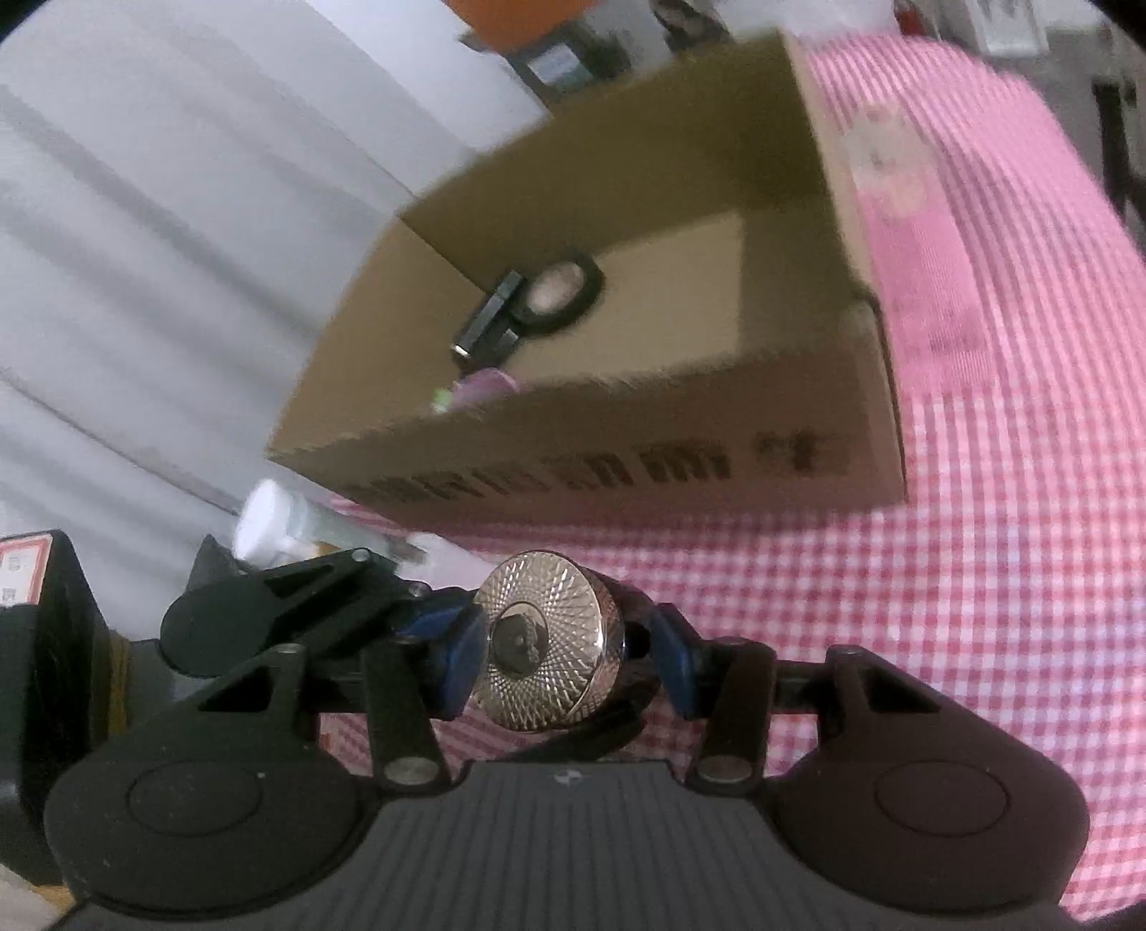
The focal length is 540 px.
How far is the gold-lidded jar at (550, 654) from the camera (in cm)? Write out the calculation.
Actual size ≈ 4.4 cm
Edges: (549, 730), (553, 552)
Size in the image = sqrt((553 - 549)^2 + (730 - 552)^2) = 178 px
Depth = focal length * actual size / size in the image = 540 * 4.4 / 178 = 13.3 cm
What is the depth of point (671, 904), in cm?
3.8
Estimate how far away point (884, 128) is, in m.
0.251
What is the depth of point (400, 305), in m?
0.370
